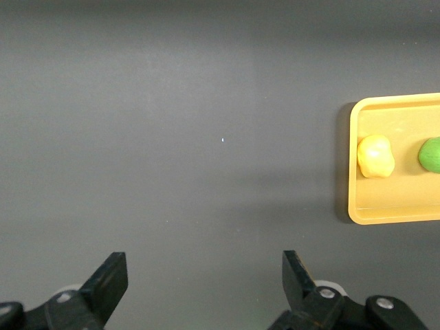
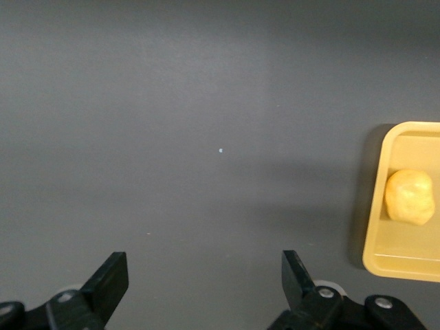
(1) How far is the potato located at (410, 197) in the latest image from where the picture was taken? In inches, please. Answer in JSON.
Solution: {"value_in": 15.6}
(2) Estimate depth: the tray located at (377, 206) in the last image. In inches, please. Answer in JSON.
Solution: {"value_in": 16.8}
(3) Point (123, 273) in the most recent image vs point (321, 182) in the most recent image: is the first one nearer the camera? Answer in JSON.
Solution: {"value": true}
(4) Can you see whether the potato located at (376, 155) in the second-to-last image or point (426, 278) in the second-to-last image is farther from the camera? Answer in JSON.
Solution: {"value": "point (426, 278) in the second-to-last image"}
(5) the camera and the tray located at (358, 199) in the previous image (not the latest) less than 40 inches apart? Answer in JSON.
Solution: {"value": true}
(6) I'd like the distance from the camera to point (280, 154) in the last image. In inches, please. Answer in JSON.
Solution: {"value_in": 18.0}
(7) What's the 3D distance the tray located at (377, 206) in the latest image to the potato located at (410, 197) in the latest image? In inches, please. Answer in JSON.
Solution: {"value_in": 1.9}
